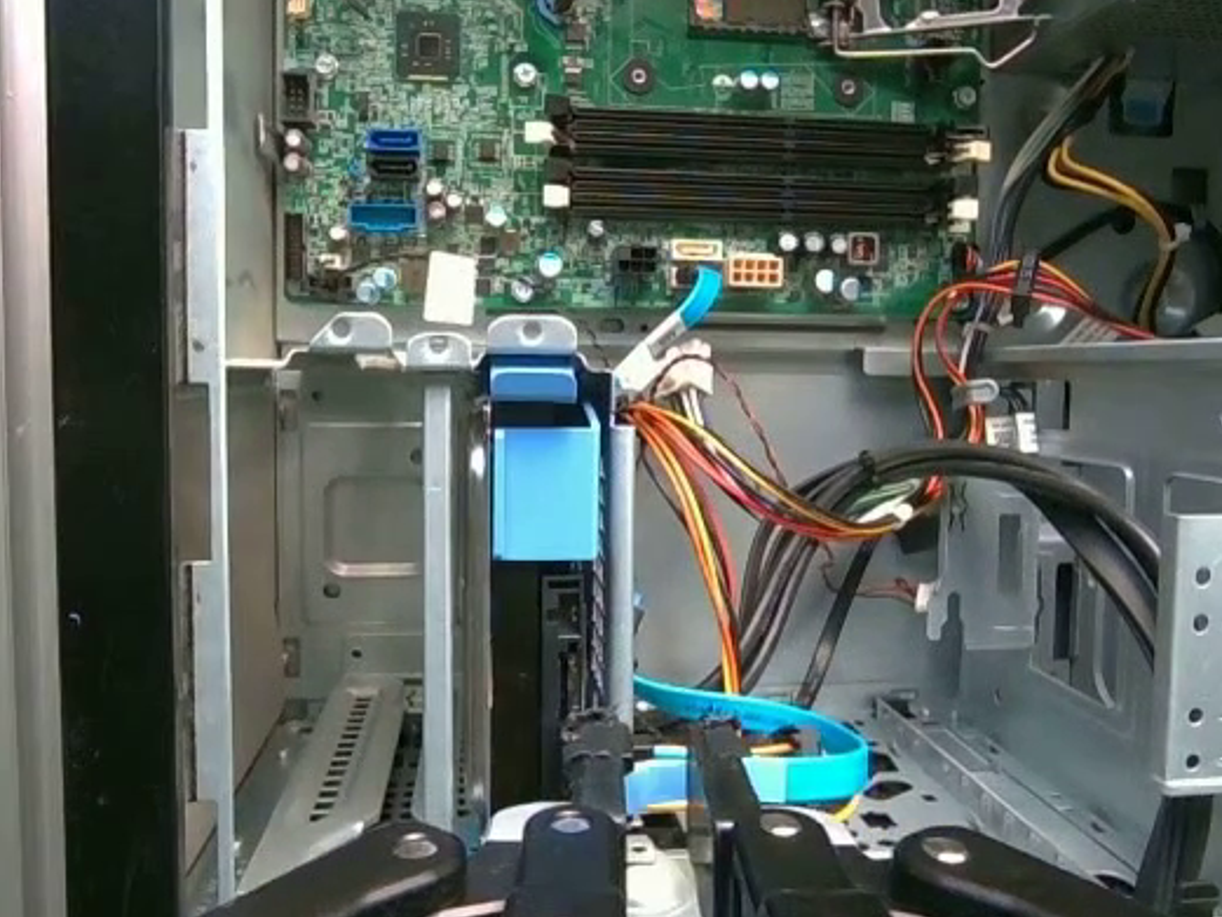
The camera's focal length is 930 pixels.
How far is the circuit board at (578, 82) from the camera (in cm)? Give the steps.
Actual span ≈ 24.3 cm
Endpoints: (282, 82), (976, 82)
Span in pixels = 976 - 282 = 694 px
Distance from the camera = focal length · actual span / span in pixels = 930 · 24.3 / 694 = 32.6 cm
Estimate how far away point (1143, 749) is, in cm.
25.1
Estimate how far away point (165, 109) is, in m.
0.156
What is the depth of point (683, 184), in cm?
32.0
